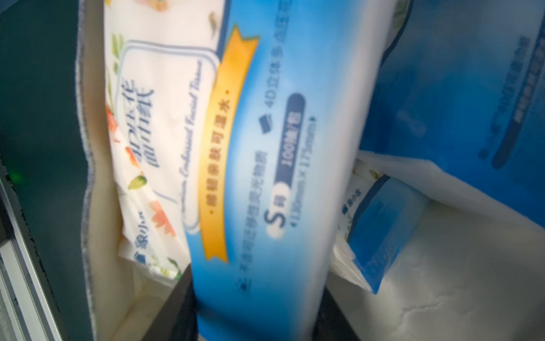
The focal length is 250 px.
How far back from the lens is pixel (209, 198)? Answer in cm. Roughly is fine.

It's roughly 6 cm from the lens.

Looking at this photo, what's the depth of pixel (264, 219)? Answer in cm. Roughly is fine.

I'd say 6 cm.

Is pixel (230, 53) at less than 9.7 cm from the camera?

yep

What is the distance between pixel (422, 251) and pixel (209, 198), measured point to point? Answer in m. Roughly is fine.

My estimate is 0.17 m.

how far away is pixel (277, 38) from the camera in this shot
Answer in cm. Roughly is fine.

It's about 5 cm away.

